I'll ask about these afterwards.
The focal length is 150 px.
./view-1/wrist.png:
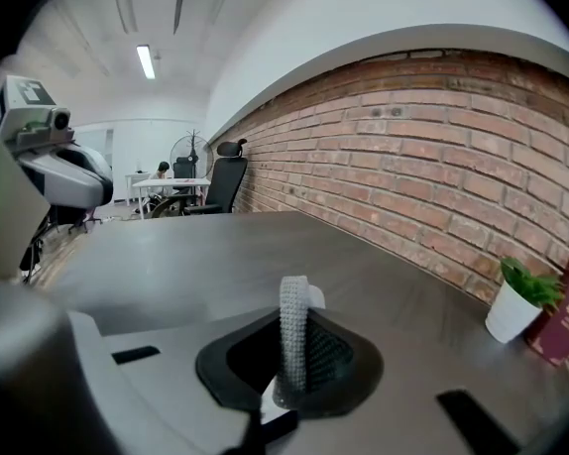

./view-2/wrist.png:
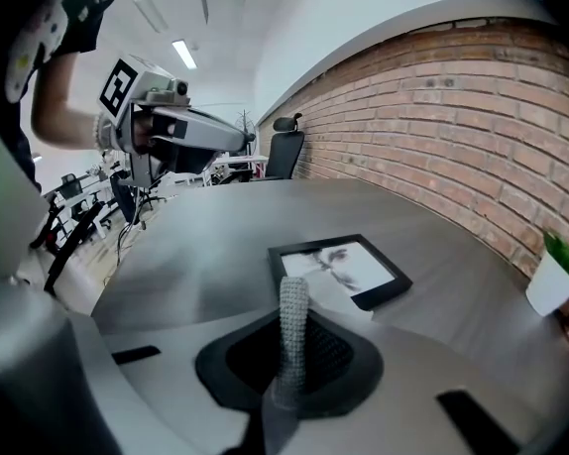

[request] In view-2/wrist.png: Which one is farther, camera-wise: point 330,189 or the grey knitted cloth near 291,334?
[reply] point 330,189
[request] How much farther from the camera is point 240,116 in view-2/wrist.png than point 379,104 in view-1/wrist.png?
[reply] 317 centimeters
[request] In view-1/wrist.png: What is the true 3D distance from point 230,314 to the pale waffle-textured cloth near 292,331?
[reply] 12 centimeters
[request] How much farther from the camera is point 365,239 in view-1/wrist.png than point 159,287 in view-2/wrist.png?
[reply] 33 centimeters
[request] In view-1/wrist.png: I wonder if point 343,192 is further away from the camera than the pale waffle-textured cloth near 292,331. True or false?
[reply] true
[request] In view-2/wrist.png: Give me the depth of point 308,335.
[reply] 8 centimeters
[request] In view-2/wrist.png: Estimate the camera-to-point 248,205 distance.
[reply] 37 centimeters
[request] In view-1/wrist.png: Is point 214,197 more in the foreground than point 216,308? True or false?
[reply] false
